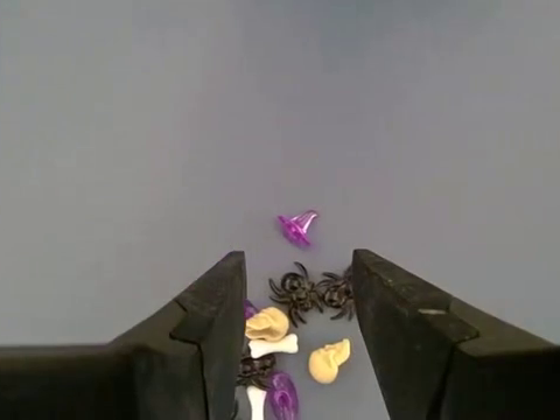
1. Need depth of the trinkets at (272, 348) from the camera.
19.1 centimeters
2. Of the spot at (16, 387) and the spot at (291, 398), which is a longer way from the camera?
The spot at (291, 398)
3. Give the depth of the spot at (438, 34) relative to the camera.
26.1 centimeters
4. Compute the depth of the spot at (480, 274) in camera coordinates.
20.9 centimeters
